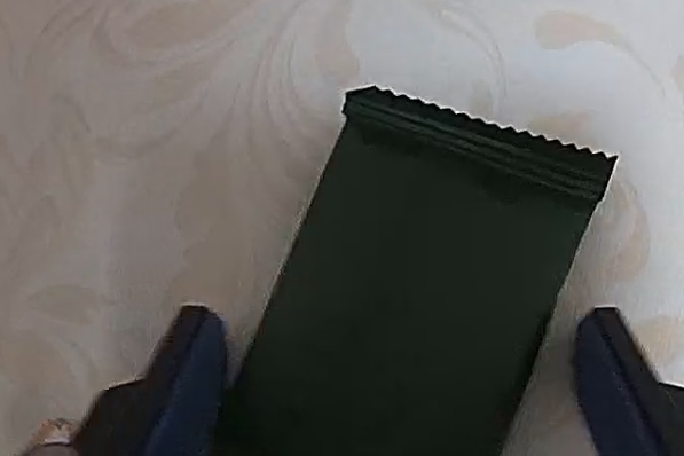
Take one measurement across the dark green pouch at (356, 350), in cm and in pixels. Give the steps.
True span ~ 4.6 cm
Endpoints: (262, 316), (516, 408)
Apparent span = sqrt((516 - 262)**2 + (408 - 316)**2) = 270 px
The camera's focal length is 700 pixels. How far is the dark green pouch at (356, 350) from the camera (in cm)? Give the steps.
Distance = focal length * true span / apparent span = 700 * 4.6 / 270 = 11.9 cm
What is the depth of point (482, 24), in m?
0.147
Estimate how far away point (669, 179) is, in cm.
13.2
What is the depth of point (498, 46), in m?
0.145
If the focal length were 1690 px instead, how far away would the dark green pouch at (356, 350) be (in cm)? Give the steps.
Distance = focal length * true span / apparent span = 1690 * 4.6 / 270 = 28.8 cm
